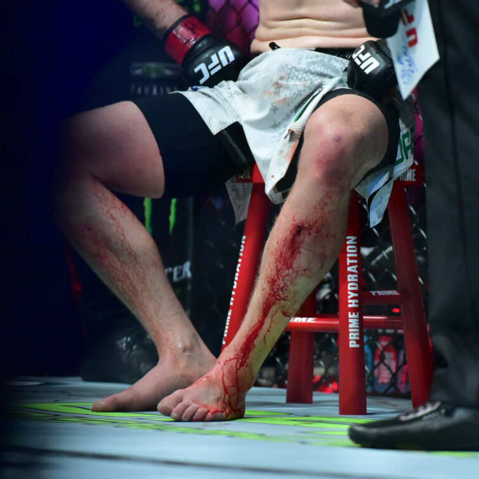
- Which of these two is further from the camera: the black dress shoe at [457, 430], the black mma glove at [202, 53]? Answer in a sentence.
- The black mma glove is deeper.
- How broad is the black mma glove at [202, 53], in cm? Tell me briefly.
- Somewhere near 9 cm.
